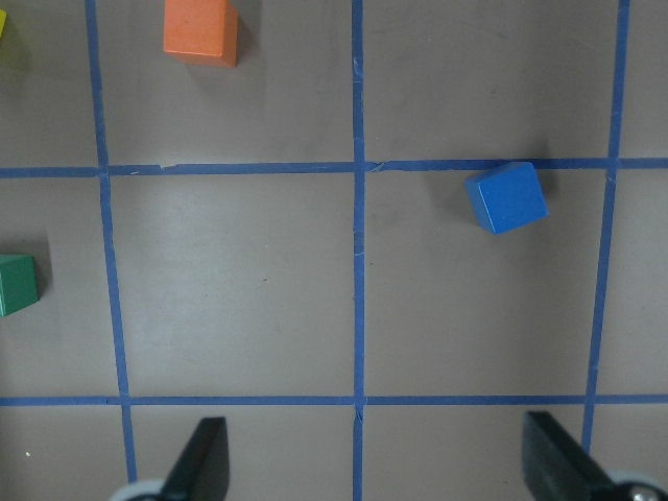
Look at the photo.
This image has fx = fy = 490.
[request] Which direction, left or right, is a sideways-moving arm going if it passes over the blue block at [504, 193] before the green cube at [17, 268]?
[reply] left
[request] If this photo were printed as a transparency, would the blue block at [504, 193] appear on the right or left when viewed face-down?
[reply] left
